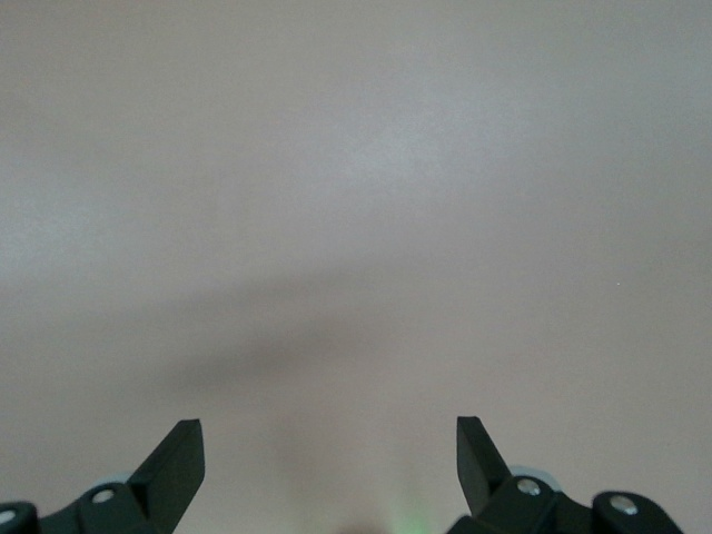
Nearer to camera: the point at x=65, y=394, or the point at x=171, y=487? point at x=171, y=487
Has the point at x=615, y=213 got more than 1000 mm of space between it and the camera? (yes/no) No.
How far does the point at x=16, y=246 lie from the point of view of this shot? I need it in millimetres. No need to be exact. 637
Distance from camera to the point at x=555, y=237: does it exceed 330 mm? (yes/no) Yes.
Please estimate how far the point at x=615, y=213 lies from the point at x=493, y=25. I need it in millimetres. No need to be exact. 327
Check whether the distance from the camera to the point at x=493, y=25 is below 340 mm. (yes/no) No.
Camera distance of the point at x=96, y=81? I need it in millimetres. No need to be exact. 607
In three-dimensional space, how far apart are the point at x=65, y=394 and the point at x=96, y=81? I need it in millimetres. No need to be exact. 474
